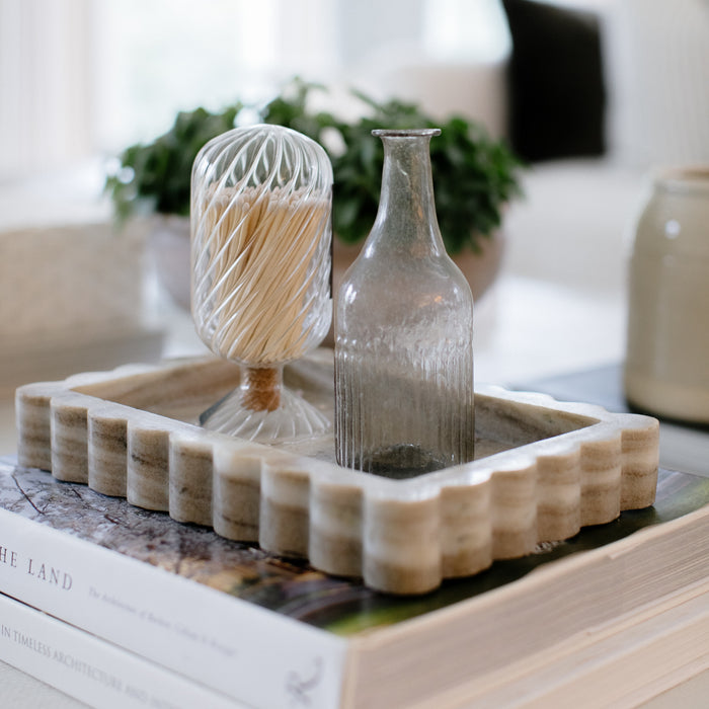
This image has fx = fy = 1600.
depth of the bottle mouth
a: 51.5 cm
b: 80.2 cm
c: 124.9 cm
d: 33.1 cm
b: 80.2 cm
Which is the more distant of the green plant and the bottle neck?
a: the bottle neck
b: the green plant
b: the green plant
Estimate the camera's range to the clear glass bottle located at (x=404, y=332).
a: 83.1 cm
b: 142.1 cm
a: 83.1 cm
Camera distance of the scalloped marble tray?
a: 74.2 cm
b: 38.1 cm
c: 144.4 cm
a: 74.2 cm
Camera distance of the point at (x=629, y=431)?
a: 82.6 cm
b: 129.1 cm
a: 82.6 cm
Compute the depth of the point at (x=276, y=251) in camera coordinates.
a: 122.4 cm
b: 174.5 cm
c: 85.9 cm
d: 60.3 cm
c: 85.9 cm
